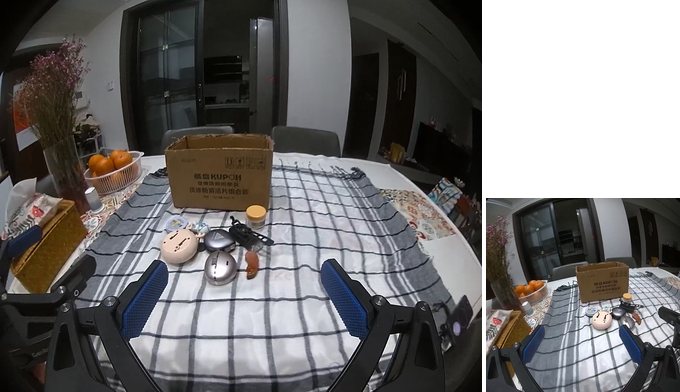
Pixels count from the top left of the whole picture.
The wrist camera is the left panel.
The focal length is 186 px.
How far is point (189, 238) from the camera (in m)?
0.316
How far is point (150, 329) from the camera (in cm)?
20.3
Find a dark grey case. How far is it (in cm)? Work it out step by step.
Position in the image: (217, 240)
Edge pixels: (203, 240), (234, 239)
Size in the image = √((234 − 203)² + (240 − 239)²) = 31 px
Real size ≈ 5.6 cm
Distance from the camera = focal length × real size ÷ size in the image = 186 × 5.6 ÷ 31 = 33.6 cm
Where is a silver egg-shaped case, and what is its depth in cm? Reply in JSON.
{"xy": [220, 268], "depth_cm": 27.5}
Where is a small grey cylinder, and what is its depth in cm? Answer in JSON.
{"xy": [95, 199], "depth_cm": 42.0}
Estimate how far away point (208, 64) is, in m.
2.691
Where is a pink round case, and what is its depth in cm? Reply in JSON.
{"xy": [179, 246], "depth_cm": 30.1}
